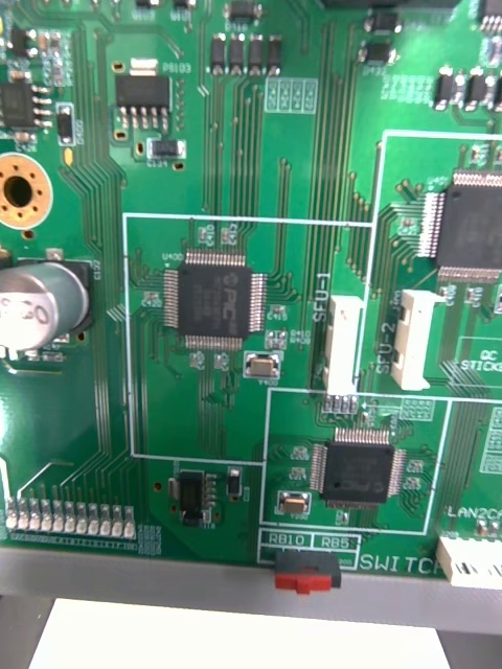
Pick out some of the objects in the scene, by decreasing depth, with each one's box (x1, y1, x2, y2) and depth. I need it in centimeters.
gray bar: [0, 549, 502, 635], 6.9 cm
green circuit board: [0, 0, 502, 578], 5.5 cm

